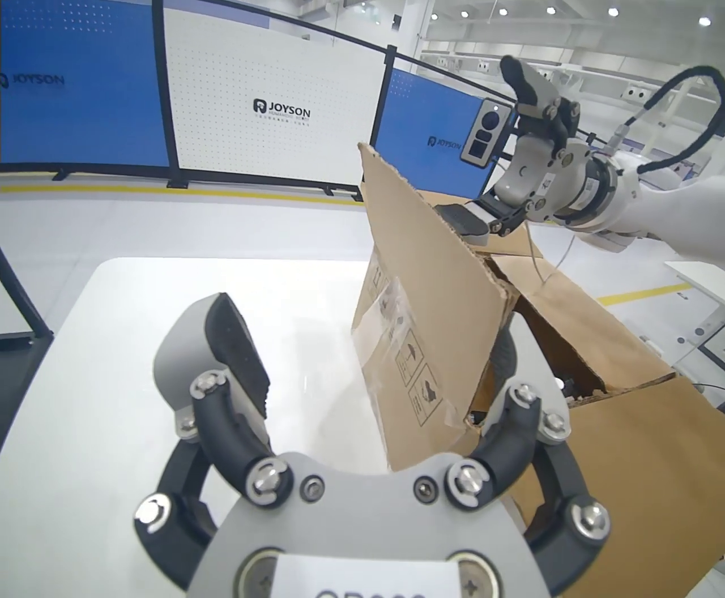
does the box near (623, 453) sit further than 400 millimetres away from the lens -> no
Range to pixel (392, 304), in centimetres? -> Looks like 27.6 centimetres.
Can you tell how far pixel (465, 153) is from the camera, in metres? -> The camera is 0.308 metres from pixel (465, 153).
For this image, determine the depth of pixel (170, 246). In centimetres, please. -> Close to 147.7 centimetres.
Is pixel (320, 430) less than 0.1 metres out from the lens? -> no
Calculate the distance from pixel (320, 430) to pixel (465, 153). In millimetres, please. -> That's roughly 361 millimetres.
